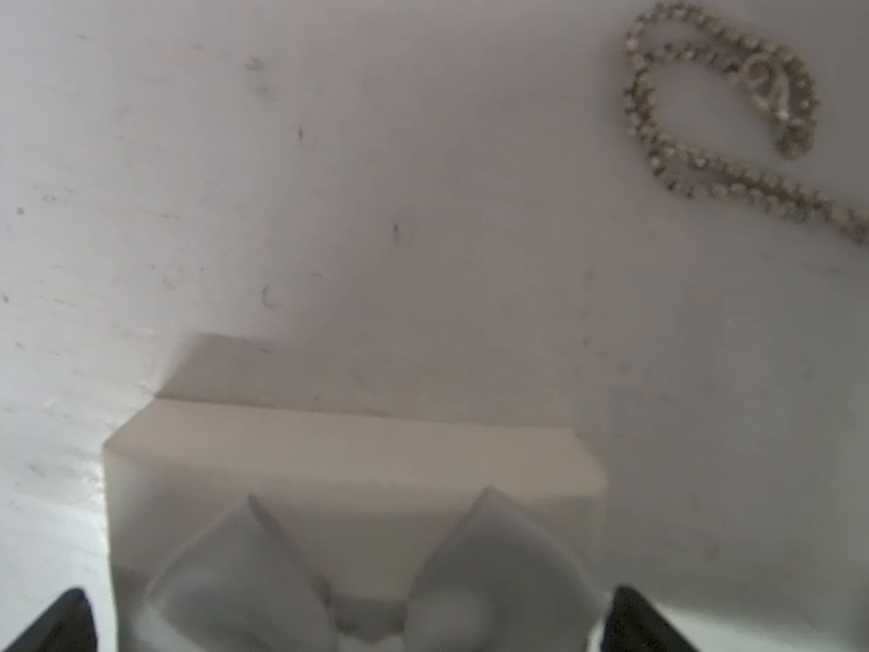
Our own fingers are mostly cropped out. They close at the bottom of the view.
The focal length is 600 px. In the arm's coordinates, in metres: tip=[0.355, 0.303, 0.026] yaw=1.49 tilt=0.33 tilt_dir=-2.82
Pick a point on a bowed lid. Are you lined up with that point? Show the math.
Bowed lid: at (352, 457)
Where the gripper would land: (353, 619)
Gap right in the image ~ 0.000 m
Gap up in the image ~ 0.025 m
Image right, in the arm's axes = (cos(yaw), sin(yaw)) = (cos(1.49), sin(1.49)) = (0.081, 0.997)
Image up, in the arm's axes = (-sin(yaw), cos(yaw)) = (-0.997, 0.081)
Move = gap right * image right + gap up * image up = 0.000 * (0.081, 0.997) + 0.025 * (-0.997, 0.081) = (-0.025, 0.002) m
New position = tip + move = (0.355, 0.303) + (-0.025, 0.002) = (0.330, 0.305) m
Length of the move = sqrt((-0.025)**2 + 0.002**2) = 0.025 m
Lined up (within 0.02 m)? 0.025 >= 0.02, so no
